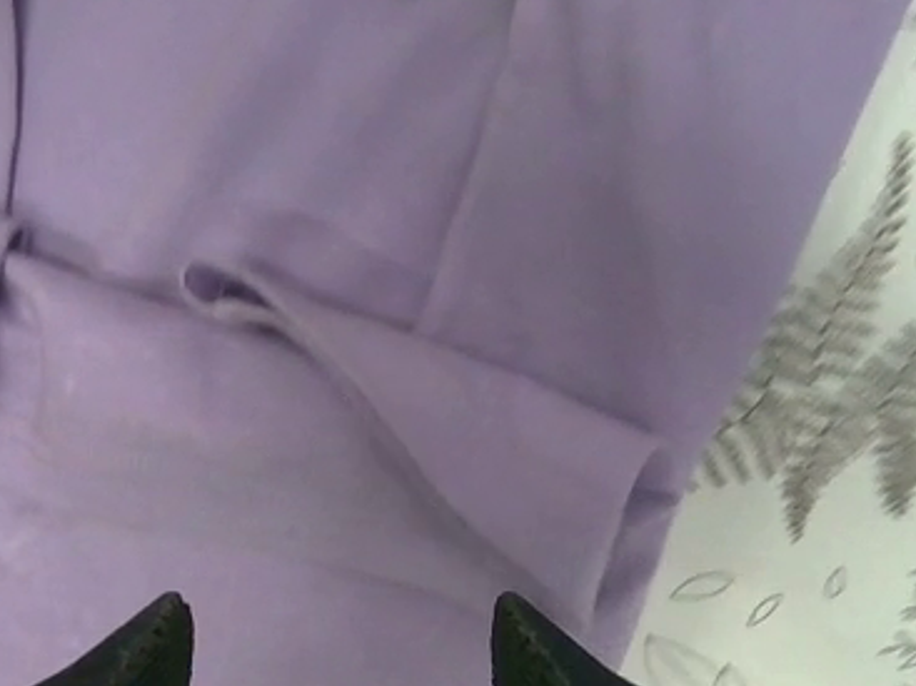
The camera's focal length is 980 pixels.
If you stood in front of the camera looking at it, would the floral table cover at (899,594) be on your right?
No.
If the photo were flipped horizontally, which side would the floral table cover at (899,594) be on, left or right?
Left.
